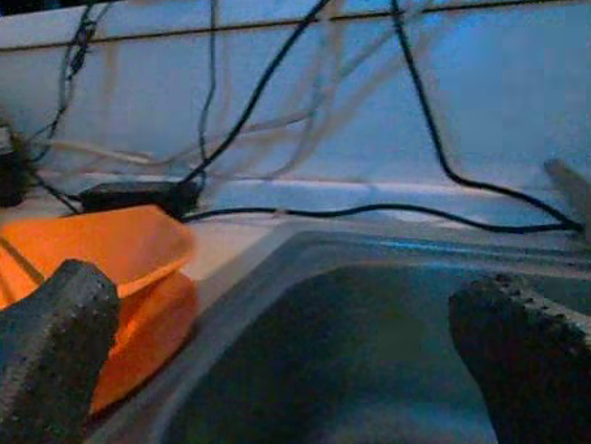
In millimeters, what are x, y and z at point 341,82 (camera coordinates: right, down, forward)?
(43, -132, 506)

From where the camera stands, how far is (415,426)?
18.14 inches

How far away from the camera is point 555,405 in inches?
2.98

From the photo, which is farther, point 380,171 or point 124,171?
point 124,171

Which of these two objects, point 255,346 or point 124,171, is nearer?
point 255,346

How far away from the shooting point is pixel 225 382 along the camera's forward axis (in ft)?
1.035

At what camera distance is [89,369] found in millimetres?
83

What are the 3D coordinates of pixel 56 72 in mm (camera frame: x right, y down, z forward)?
(-299, -188, 637)

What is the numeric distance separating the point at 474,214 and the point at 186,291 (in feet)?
0.981

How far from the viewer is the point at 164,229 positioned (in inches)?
14.19

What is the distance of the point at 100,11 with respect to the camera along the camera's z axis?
0.568m

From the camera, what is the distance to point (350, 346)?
1.481 ft

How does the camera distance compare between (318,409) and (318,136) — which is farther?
(318,136)

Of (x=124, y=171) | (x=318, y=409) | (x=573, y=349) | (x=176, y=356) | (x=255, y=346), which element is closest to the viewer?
(x=573, y=349)

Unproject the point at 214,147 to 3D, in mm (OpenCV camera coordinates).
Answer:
(-90, -81, 571)

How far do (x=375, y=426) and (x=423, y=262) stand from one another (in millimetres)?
153

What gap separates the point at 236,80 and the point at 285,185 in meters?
0.121

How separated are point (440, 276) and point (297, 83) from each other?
229 mm

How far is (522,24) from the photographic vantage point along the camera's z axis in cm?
44.5

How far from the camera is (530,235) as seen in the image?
1.587ft

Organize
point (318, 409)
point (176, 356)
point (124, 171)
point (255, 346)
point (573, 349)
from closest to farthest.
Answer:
point (573, 349)
point (176, 356)
point (255, 346)
point (318, 409)
point (124, 171)

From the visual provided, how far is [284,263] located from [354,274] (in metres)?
0.061

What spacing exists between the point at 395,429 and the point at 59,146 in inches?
20.77
